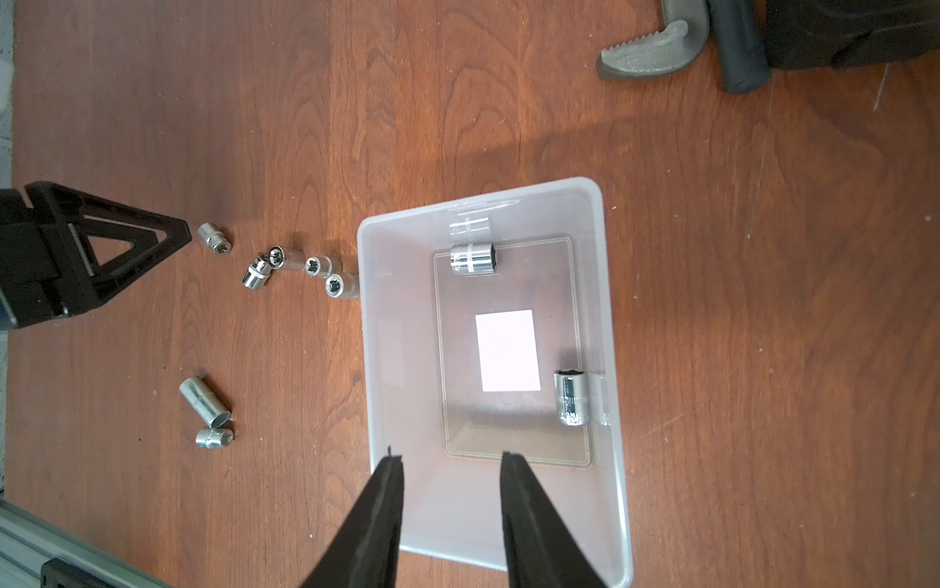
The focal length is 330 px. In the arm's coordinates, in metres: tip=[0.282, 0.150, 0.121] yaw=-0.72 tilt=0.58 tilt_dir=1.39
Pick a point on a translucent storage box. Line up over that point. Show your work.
Translucent storage box: pixel (471, 341)
Spot straight below the gripper: (514, 383)
Gap right in the image ≈ -0.028 m
Gap up in the image ≈ 0.022 m
Image right, in the arm's axes = (cos(yaw), sin(yaw)) = (cos(-0.72), sin(-0.72)) = (0.752, -0.659)
Image up, in the arm's axes = (-sin(yaw), cos(yaw)) = (0.659, 0.752)
Move = gap right × image right + gap up × image up = -0.028 × (0.752, -0.659) + 0.022 × (0.659, 0.752) = (-0.007, 0.035) m
Target = tip + move = (0.282, 0.150) + (-0.007, 0.035) = (0.275, 0.185) m
Length of the move = √((-0.007)² + 0.035²) = 0.036 m
Lined up before moving (within 0.02 m)? 0.036 ≥ 0.02, so no
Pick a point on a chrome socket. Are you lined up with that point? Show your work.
Chrome socket: pixel (213, 237)
Spot straight below the gripper: (514, 383)
Gap right in the image ≈ -0.253 m
Gap up in the image ≈ 0.095 m
Image right, in the arm's axes = (cos(yaw), sin(yaw)) = (cos(-0.72), sin(-0.72)) = (0.752, -0.659)
Image up, in the arm's axes = (-sin(yaw), cos(yaw)) = (0.659, 0.752)
Move = gap right × image right + gap up × image up = -0.253 × (0.752, -0.659) + 0.095 × (0.659, 0.752) = (-0.128, 0.238) m
Target = tip + move = (0.282, 0.150) + (-0.128, 0.238) = (0.154, 0.388) m
Length of the move = √((-0.128)² + 0.238²) = 0.270 m
Lined up (within 0.02 m)? 0.270 ≥ 0.02, so no
